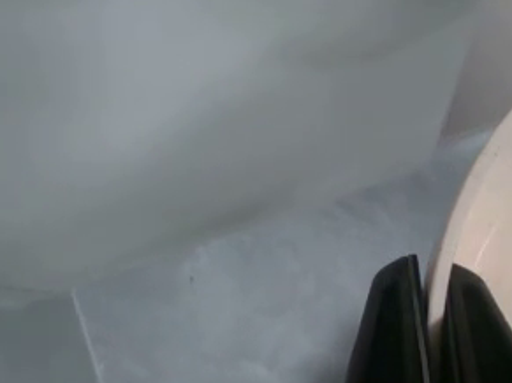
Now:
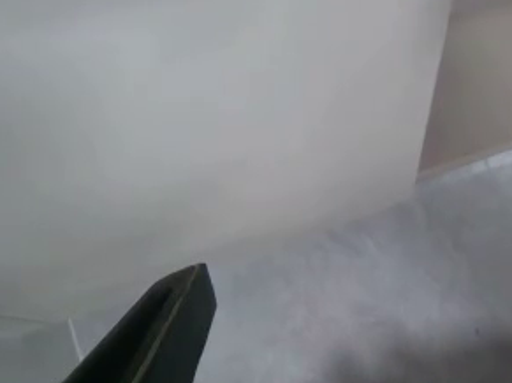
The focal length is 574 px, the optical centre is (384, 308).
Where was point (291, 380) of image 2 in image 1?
[298, 352]
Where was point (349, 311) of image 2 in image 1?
[359, 283]
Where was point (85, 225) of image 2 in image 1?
[86, 193]
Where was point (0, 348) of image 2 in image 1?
[1, 317]
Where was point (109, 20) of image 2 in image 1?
out of view
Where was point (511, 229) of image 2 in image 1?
out of view
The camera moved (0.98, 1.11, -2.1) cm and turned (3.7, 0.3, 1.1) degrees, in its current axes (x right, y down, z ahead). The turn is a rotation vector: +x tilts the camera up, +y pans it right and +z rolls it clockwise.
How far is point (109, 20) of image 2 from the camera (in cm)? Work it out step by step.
Match in image 1: out of view, so can't triangulate
Estimated depth: about 23.4 cm
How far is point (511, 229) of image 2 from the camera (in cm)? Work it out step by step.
Match in image 1: out of view, so can't triangulate
Estimated depth: about 72.3 cm
